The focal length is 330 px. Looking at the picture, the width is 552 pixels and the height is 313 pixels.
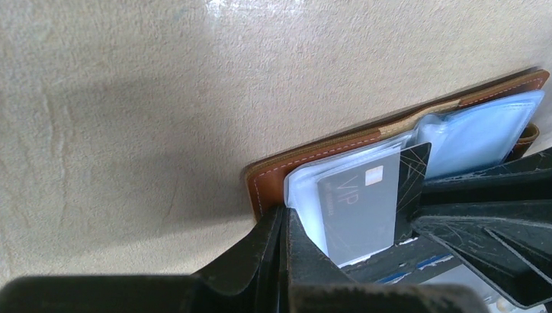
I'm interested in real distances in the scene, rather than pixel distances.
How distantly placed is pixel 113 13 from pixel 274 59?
4.2cm

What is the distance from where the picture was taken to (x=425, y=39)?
4.48 inches

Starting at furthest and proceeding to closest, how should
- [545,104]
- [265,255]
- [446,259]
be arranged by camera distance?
[446,259] → [545,104] → [265,255]

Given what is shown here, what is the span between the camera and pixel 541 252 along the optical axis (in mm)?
155

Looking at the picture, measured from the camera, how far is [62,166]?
95mm

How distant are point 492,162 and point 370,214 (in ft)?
0.26

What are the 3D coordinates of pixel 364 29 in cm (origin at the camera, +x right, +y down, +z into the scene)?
(2.8, -4.0, 10.2)

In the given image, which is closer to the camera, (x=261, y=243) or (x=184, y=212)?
(x=261, y=243)

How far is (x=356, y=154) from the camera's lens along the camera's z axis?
134 millimetres

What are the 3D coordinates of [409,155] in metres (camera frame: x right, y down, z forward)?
(0.061, -0.001, 0.146)

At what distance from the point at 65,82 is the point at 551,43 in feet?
0.65

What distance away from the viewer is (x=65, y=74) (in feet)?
0.26

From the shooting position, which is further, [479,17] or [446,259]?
[446,259]

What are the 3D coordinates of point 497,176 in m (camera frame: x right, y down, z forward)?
(0.116, 0.011, 0.163)

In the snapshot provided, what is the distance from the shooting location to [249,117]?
0.11m

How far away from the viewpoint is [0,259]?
11.0 centimetres

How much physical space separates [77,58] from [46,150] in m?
0.03

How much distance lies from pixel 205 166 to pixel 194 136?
0.047ft

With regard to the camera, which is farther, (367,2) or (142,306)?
(367,2)

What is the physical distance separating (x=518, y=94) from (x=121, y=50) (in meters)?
0.16

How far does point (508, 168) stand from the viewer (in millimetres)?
165

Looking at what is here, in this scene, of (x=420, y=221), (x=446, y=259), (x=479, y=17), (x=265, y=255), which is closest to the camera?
(x=265, y=255)

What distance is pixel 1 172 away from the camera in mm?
90
